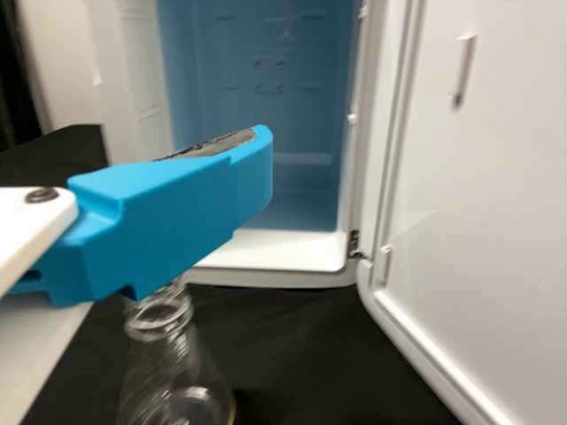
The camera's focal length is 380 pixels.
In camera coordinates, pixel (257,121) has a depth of 47.9 cm.
